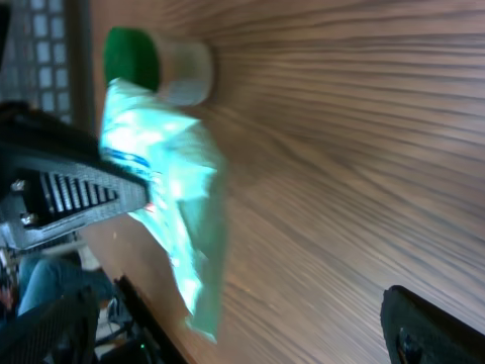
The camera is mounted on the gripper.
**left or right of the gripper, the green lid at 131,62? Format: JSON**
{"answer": "left"}

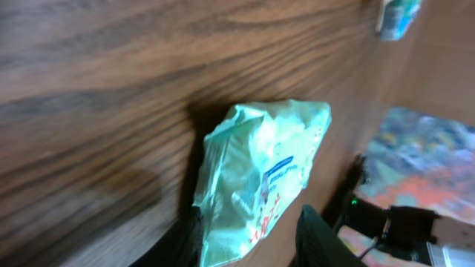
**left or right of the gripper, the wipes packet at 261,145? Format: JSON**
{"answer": "right"}

